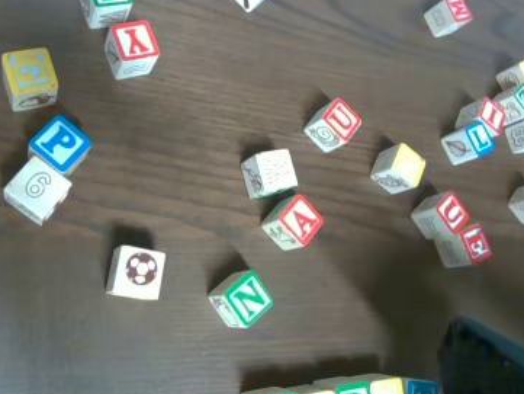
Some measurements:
What depth does the camera see the yellow block at pixel column 28, row 70 at? Report lengths in cm. No need to be exact. Number only.
Answer: 31
How wide does the yellow block at pixel column 28, row 70 measure? Report lengths in cm. No need to be exact. Number only.
Answer: 3
The pale block at pixel column 138, row 263 — how wide is it in reality? Report lengths in cm. No need to be exact. Number only.
Answer: 3
